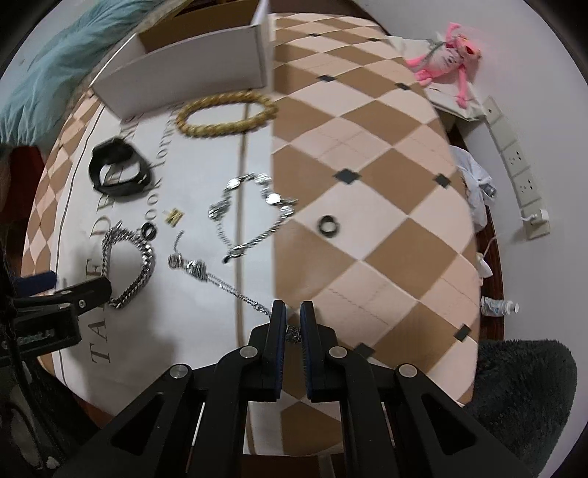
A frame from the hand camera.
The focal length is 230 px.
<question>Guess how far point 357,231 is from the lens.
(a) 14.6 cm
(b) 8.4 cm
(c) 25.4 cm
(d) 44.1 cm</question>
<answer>(a)</answer>
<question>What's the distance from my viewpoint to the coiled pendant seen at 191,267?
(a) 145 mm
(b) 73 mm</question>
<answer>(a)</answer>
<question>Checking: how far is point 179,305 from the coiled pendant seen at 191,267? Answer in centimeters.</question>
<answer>2.8 cm</answer>
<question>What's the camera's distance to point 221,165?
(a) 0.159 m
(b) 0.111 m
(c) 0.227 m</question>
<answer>(a)</answer>
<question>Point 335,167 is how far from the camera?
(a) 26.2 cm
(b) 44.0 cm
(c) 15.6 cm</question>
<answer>(c)</answer>
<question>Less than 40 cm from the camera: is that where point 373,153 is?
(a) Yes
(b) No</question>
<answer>(a)</answer>
